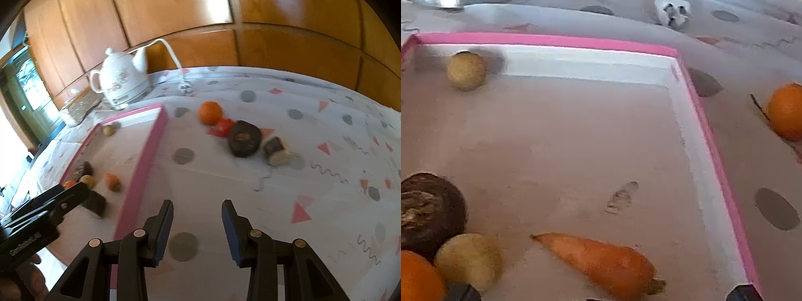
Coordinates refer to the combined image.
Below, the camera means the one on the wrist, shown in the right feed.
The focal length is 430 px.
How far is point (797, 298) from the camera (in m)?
0.191
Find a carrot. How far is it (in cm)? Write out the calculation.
Pixel: (599, 263)
Endpoints: (584, 278), (608, 243)
Span in the image = √((608 − 584)² + (278 − 243)²) = 42 px
Actual span ≈ 1.8 cm
Depth = focal length × actual span ÷ span in the image = 430 × 1.8 ÷ 42 = 18.4 cm
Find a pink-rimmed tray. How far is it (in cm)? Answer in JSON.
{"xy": [707, 152], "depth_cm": 21.6}
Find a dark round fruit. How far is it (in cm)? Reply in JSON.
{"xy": [419, 214], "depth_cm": 16.8}
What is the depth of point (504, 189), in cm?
21.2
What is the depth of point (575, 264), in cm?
18.0
